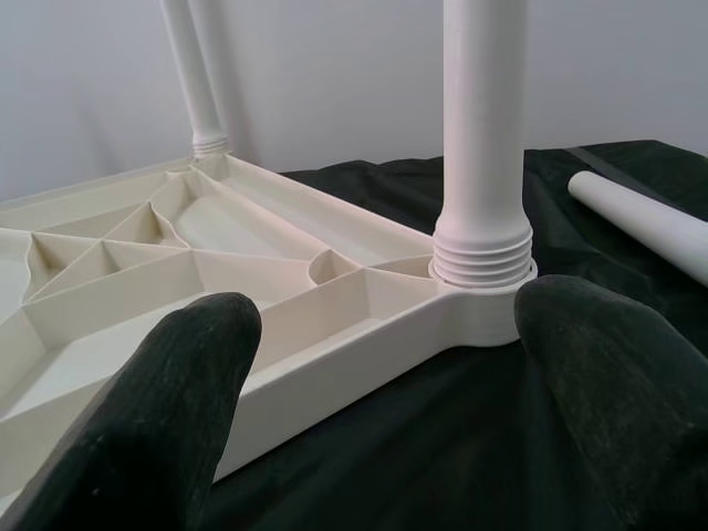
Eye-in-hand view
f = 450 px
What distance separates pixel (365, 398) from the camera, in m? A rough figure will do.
Roughly 0.22 meters

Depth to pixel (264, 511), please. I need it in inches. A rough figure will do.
Roughly 7 inches

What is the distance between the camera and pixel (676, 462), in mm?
Roughly 60 millimeters

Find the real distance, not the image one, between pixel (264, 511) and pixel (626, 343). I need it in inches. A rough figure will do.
Roughly 6 inches

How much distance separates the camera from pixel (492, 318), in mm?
Roughly 236 millimeters

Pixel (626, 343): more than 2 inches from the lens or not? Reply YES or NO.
YES

